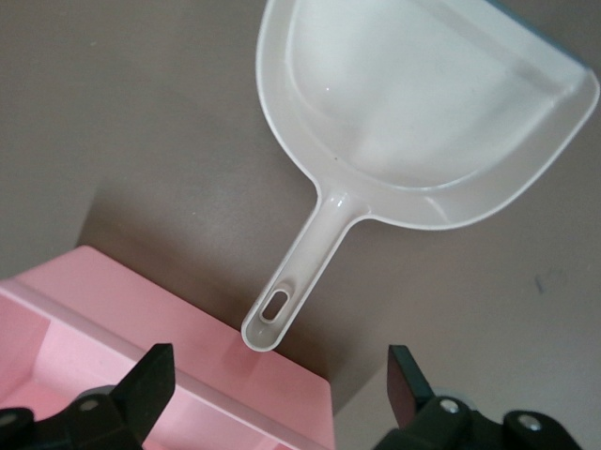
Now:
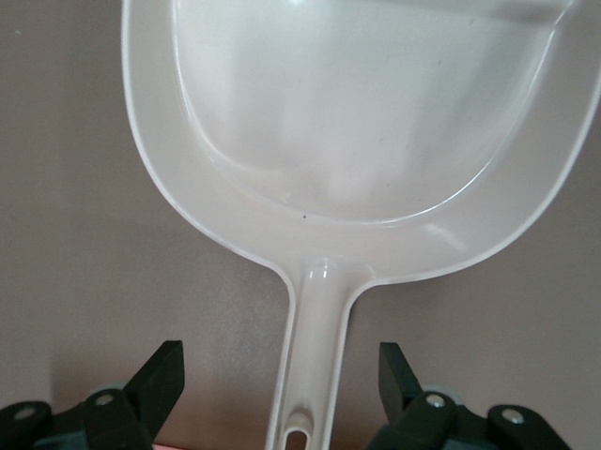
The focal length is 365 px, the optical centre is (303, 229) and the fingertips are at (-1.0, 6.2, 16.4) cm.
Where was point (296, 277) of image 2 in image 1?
[324, 195]
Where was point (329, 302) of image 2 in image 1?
[337, 219]
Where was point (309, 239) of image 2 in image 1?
[333, 175]
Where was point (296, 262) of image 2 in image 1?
[327, 186]
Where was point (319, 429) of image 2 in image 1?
[298, 296]
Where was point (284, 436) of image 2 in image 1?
[272, 292]
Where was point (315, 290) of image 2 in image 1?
[331, 209]
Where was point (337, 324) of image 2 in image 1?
[336, 235]
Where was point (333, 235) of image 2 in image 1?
[350, 179]
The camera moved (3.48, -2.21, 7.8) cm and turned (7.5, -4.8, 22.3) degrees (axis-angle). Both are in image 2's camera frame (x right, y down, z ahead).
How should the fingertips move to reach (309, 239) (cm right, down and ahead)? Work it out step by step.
In image 1: (333, 175)
Lens distortion: small
With the camera's turn undone = (333, 175) rotated by (-7.5, 4.8, -22.3) degrees = (349, 209)
Parallax in x = 349 - 309 = 40 px
Pixels from centre = 349 - 303 = 46 px
Depth = (focal length * move right - pixels from centre * move ahead) / parallax = (365 * 3.48 - 46 * 7.8) / 40 = (1270.2 - 358.8) / 40 = 911.4 / 40 = 22.8 cm
Right of the camera = (x - centre x) * depth / focal length = (309 - 303) * 22.8 / 365 = 0.4 cm
Down from the camera = (y - centre y) * depth / focal length = (239 - 229) * 22.8 / 365 = 0.6 cm
From the fingertips = (right, down, depth) - fingertips = (0.4, 0.6, 22.8) - (-1.0, 6.2, 16.4) = (1.4, -5.6, 6.4) cm
Between the fingers? no
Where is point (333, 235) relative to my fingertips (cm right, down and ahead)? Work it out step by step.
In image 1: (350, 179)
Lens distortion: small
With the camera's turn undone = (350, 179) rotated by (-7.5, 4.8, -22.3) degrees = (367, 206)
Parallax in x = 367 - 333 = 34 px
Pixels from centre = 367 - 303 = 64 px
Depth = (focal length * move right - pixels from centre * move ahead) / parallax = (365 * 3.48 - 64 * 7.8) / 34 = (1270.2 - 499.2) / 34 = 771 / 34 = 22.7 cm
Right of the camera = (x - centre x) * depth / focal length = (333 - 303) * 22.7 / 365 = 1.9 cm
Down from the camera = (y - centre y) * depth / focal length = (235 - 229) * 22.7 / 365 = 0.4 cm
From the fingertips = (right, down, depth) - fingertips = (1.9, 0.4, 22.7) - (-1.0, 6.2, 16.4) = (2.9, -5.8, 6.3) cm
Between the fingers? no
